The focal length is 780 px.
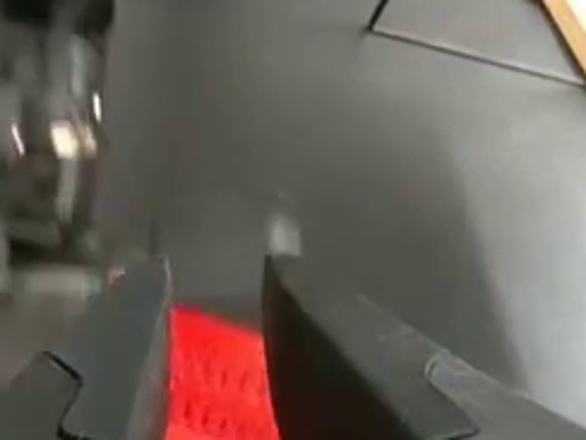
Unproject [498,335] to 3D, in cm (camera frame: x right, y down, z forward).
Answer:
(10.2, 5.8, 43.0)

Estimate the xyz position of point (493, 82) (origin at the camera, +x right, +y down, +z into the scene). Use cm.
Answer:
(14.6, -10.4, 61.4)

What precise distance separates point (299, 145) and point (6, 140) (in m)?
0.312

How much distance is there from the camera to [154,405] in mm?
76

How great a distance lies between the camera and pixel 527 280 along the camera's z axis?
0.468 metres

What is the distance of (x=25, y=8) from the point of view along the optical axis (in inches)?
8.34

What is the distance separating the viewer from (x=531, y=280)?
47.0 cm

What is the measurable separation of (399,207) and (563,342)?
109 millimetres

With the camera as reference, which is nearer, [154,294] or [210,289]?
[154,294]

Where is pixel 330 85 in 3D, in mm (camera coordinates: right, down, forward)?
(23, -91, 533)

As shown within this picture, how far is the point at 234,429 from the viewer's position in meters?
0.270

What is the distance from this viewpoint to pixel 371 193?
47.1cm

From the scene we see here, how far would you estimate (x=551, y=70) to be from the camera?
0.659m

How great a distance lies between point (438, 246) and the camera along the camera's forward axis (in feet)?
1.514

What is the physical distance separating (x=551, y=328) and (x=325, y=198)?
13.6cm

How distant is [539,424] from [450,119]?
502 millimetres

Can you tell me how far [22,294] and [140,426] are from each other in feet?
0.535

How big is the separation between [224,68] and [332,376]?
1.434ft

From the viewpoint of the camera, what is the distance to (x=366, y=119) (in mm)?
521
